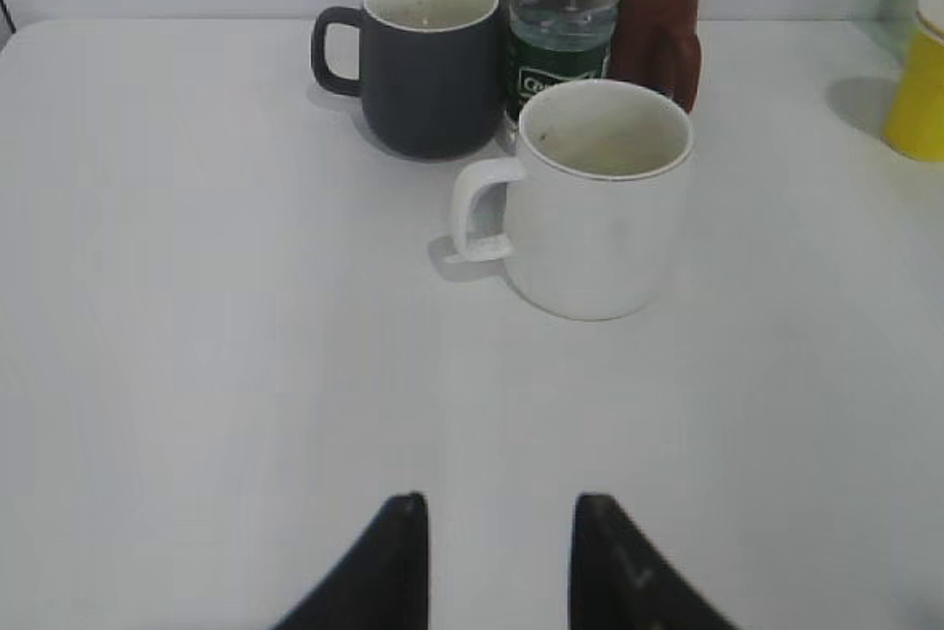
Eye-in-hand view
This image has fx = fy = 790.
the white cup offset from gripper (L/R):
Right 4.0 centimeters.
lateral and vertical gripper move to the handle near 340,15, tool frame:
Left 8.9 centimeters / up 8.7 centimeters.
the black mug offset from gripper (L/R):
Left 3.5 centimeters.
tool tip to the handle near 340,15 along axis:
40.8 centimeters.
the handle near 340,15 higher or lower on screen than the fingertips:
Higher.
